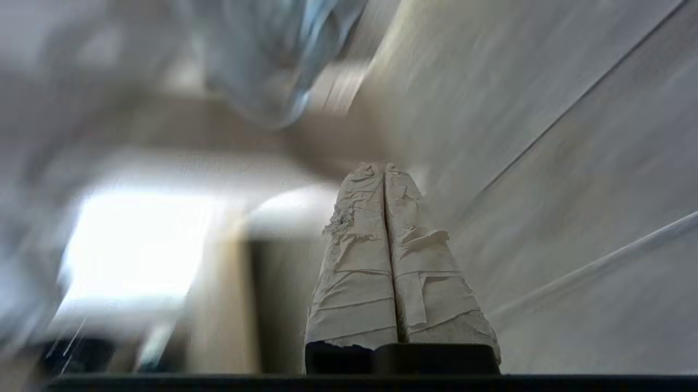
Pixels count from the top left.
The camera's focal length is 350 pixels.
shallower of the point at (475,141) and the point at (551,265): point at (551,265)
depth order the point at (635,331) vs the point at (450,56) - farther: point at (450,56)
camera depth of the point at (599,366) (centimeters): 20.0
